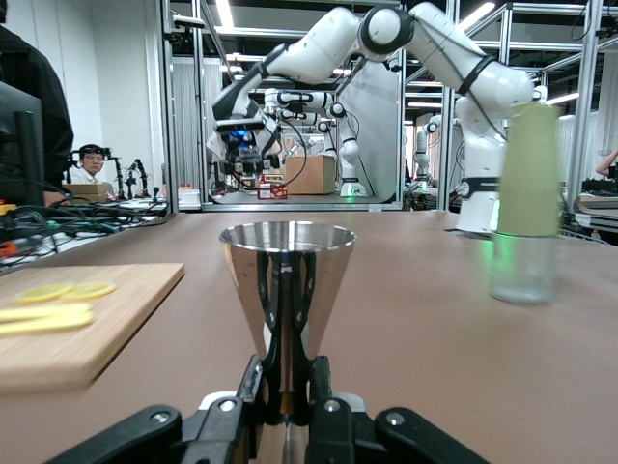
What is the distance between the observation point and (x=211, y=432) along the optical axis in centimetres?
10.2

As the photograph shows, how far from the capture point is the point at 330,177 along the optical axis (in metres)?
3.30

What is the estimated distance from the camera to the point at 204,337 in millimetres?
356

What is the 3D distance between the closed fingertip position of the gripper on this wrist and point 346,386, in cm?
12.5

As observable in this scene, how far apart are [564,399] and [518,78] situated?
0.78 m

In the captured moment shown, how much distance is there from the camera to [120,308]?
0.39 meters

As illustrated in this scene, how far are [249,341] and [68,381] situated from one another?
143 mm

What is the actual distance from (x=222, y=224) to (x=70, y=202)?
0.57m

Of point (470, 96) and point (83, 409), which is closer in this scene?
point (83, 409)

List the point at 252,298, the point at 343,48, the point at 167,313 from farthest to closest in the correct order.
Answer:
1. the point at 343,48
2. the point at 167,313
3. the point at 252,298

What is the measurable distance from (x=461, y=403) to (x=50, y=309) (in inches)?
14.84

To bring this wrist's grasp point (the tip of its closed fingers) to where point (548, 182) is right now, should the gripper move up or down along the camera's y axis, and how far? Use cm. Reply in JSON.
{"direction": "up", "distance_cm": 12.3}

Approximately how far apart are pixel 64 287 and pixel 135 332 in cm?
14.3

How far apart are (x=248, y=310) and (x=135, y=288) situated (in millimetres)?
393

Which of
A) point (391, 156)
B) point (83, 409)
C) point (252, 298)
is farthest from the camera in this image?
point (391, 156)

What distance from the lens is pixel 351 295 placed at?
0.49m

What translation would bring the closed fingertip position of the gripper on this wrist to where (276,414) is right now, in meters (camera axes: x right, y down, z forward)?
(-0.002, 0.001, -0.033)

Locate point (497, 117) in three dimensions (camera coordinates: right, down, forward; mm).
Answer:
(431, -275, 864)

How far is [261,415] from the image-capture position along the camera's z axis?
0.14 m

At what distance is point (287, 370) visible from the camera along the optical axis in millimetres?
123

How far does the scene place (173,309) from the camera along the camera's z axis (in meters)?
0.43

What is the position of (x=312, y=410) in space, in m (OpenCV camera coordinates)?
(0.000, 0.055, 0.118)

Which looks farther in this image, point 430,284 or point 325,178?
point 325,178

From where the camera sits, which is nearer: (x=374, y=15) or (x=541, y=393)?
(x=541, y=393)

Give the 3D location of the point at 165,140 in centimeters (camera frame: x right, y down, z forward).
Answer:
(-60.2, -39.1, 153.0)

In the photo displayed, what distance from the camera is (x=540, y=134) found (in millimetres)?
420

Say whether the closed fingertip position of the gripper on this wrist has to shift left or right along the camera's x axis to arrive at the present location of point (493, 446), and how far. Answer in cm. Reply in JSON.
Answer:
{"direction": "right", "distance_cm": 11.4}
